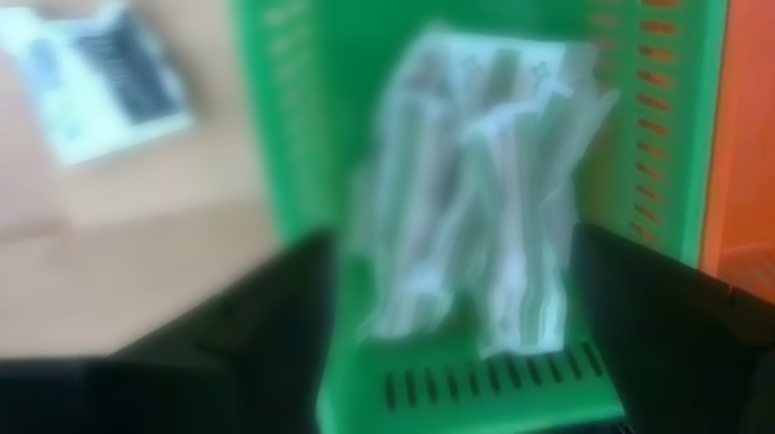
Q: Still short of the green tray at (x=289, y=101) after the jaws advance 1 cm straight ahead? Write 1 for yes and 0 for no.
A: 1
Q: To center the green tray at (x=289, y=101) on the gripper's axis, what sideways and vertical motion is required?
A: left 3.9 cm, up 2.3 cm
